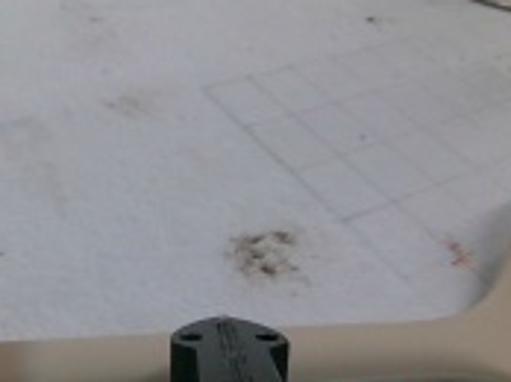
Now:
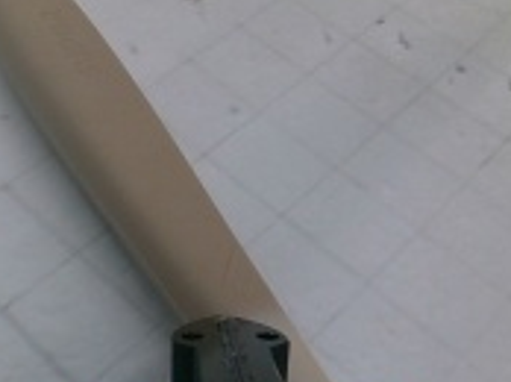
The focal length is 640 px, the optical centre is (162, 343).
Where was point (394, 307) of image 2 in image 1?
[495, 182]
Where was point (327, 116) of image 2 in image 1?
[458, 91]
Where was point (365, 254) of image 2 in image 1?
[478, 155]
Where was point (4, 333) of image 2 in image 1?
[245, 137]
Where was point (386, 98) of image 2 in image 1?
[499, 92]
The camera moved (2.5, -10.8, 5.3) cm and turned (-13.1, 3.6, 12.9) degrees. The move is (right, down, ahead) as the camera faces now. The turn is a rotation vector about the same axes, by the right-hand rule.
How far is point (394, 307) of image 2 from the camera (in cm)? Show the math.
In image 1: (495, 182)
Lens distortion: small
Corrected for the turn = (495, 182) rotated by (13.1, -3.6, -12.9) degrees = (413, -52)
Disparity in y = -52 - 307 = -359 px
Pixels from centre = -52 - 343 = -395 px
Depth = (focal length * move down - pixels from centre * move ahead) / disparity = (640 * (-10.8) - (-395) * 5.3) / (-359) = (-6912 - (-2093.5)) / (-359) = -4818.5 / (-359) = 13.4 cm
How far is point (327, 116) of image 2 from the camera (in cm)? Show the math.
In image 1: (458, 91)
Lens distortion: small
Corrected for the turn = (458, 91) rotated by (13.1, -3.6, -12.9) degrees = (361, -154)
Disparity in y = -154 - 116 = -270 px
Pixels from centre = -154 - 343 = -497 px
Depth = (focal length * move down - pixels from centre * move ahead) / disparity = (640 * (-10.8) - (-497) * 5.3) / (-270) = (-6912 - (-2634.1)) / (-270) = -4277.9 / (-270) = 15.8 cm
